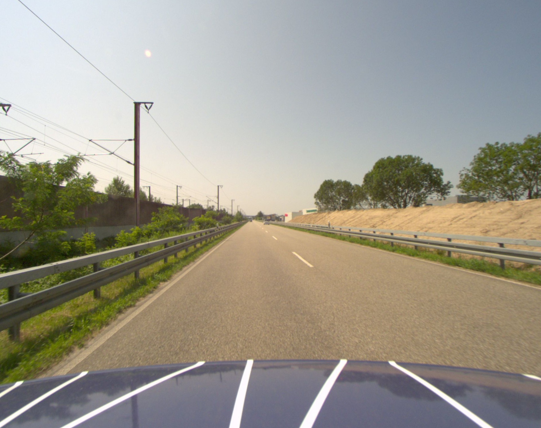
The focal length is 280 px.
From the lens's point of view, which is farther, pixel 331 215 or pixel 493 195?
pixel 331 215

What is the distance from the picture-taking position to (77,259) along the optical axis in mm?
11918

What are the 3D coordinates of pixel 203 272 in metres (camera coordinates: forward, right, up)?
(8.81, -2.24, -1.90)

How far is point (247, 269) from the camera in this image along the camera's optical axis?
9.02 m

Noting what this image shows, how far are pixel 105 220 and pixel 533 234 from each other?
21635mm

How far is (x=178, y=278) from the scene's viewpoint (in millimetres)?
7954

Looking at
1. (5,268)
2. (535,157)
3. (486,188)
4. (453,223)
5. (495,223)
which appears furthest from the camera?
(486,188)

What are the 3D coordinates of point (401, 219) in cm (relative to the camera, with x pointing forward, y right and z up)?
(2158, 973, -44)

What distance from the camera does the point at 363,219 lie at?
2818 cm

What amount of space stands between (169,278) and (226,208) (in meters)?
69.5

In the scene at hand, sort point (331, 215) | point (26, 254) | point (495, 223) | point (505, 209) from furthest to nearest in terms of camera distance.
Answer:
point (331, 215) > point (505, 209) > point (495, 223) > point (26, 254)

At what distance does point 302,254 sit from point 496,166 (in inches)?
1080

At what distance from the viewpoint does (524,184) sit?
27.5 m

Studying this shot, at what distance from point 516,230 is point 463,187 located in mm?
25315

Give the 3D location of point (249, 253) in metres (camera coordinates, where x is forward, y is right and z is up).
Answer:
(13.37, -1.09, -1.95)

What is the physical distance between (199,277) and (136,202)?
17820 millimetres

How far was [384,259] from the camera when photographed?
36.4ft

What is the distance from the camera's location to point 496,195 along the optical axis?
29.1 meters

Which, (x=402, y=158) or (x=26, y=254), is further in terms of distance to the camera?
(x=402, y=158)

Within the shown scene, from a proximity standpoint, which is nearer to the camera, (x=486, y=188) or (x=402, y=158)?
(x=486, y=188)

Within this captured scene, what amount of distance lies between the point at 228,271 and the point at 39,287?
5.53 meters

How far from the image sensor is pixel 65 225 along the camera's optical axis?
7436 millimetres

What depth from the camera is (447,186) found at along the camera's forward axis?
4251cm
